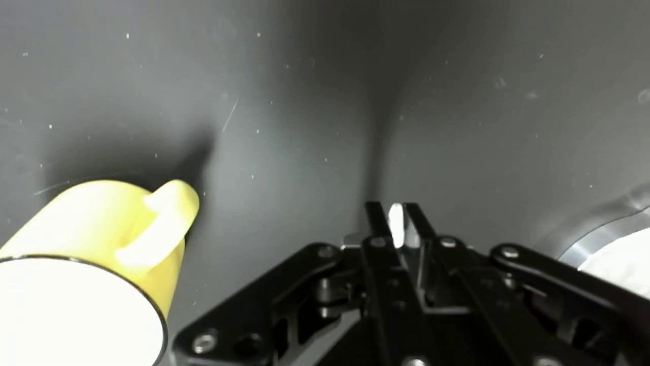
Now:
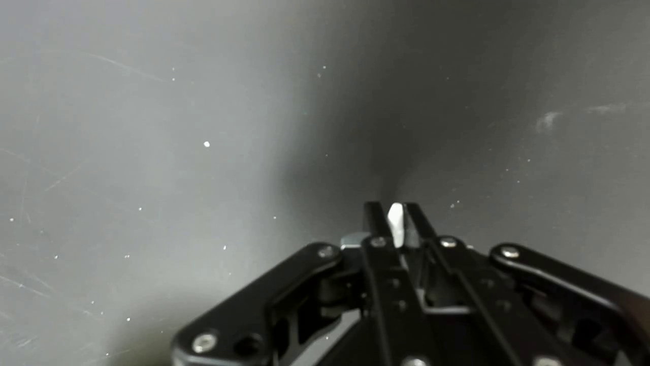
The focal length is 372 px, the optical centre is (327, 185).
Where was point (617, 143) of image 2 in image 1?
out of view
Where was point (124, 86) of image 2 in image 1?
out of view
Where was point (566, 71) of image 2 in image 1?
out of view
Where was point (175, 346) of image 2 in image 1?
on the gripper
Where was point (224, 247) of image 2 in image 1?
[128, 37]
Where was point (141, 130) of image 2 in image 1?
out of view
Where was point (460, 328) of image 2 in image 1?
on the gripper
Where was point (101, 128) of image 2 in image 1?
out of view
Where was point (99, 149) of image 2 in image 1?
out of view
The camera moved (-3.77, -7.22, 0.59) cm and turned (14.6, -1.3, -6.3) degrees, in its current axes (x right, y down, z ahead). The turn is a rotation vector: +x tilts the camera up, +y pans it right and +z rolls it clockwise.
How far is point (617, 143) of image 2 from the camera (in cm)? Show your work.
In image 1: out of view, so can't triangulate
Depth by eye: about 21.9 cm
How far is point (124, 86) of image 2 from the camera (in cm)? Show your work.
In image 1: out of view, so can't triangulate
Depth by eye: about 18.8 cm
